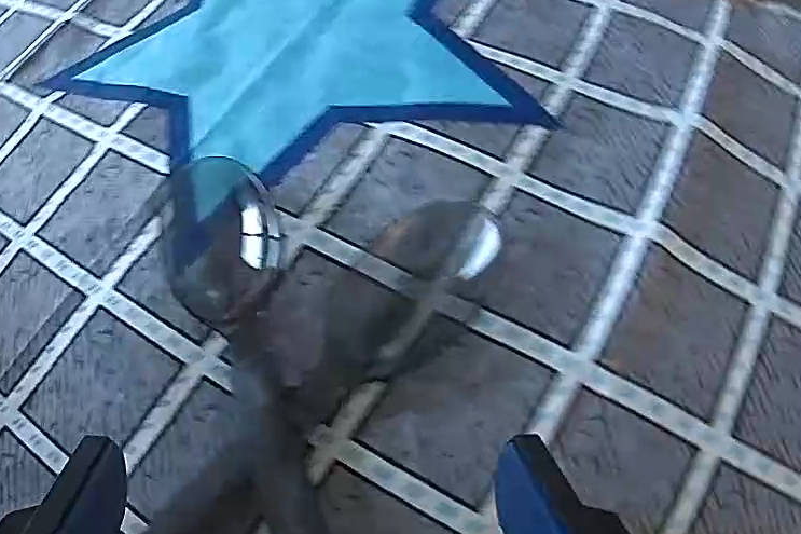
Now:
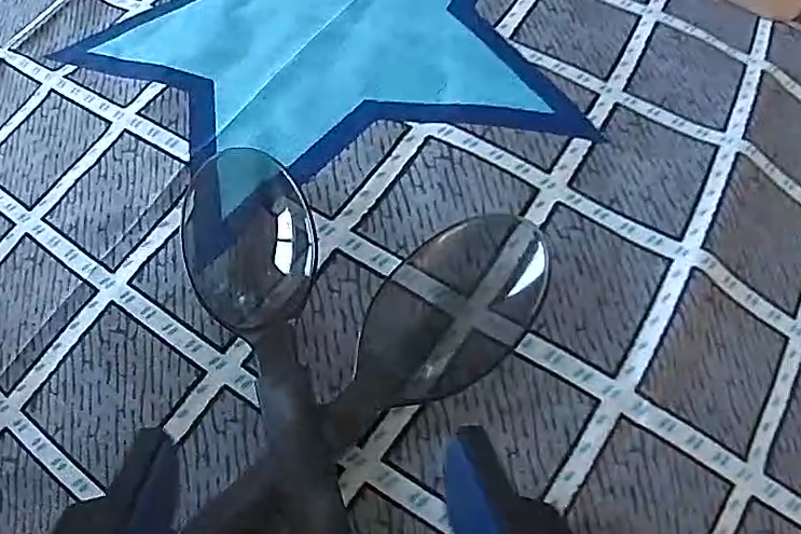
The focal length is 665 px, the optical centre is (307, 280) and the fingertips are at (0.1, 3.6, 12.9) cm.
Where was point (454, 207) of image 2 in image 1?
[414, 199]
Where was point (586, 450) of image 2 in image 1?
[546, 419]
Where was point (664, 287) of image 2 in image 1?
[619, 261]
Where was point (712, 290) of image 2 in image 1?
[669, 262]
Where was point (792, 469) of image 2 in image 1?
[761, 432]
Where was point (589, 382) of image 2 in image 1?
[546, 355]
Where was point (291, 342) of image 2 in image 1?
[261, 332]
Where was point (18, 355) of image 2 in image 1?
[16, 359]
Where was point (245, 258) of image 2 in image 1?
[217, 257]
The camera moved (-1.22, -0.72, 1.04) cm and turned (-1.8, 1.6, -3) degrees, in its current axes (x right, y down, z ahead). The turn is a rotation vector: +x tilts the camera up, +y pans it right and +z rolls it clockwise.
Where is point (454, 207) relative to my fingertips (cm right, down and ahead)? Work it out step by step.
Same point in image 1: (414, 199)
Lens distortion: small
Corrected for the turn = (414, 199) rotated by (1.8, -1.6, 3) degrees = (400, 183)
Disparity in x = 400 - 454 = -54 px
Pixels from centre = 400 - 307 = 93 px
Depth = (focal length * move right - pixels from centre * move ahead) / disparity = (665 * (-1.22) - 93 * 1.04) / (-54) = (-811.3 - 96.72) / (-54) = -908.02 / (-54) = 16.8 cm
Right of the camera = (x - centre x) * depth / focal length = (454 - 307) * 16.8 / 665 = 3.7 cm
Down from the camera = (y - centre y) * depth / focal length = (207 - 280) * 16.8 / 665 = -1.8 cm
From the fingertips = (right, down, depth) - fingertips = (3.7, -1.8, 16.8) - (0.1, 3.6, 12.9) = (3.6, -5.4, 3.9) cm
Between the fingers? no
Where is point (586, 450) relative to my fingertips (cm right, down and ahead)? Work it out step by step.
Same point in image 1: (546, 419)
Lens distortion: too large to triangulate
Estimated depth ≈ 13.1 cm
Right of the camera ≈ 6.0 cm
Down from the camera ≈ 3.6 cm
From the fingertips = (right, down, depth) - fingertips = (6.0, 3.6, 13.1) - (0.1, 3.6, 12.9) = (5.9, 0.0, 0.2) cm
Between the fingers? no
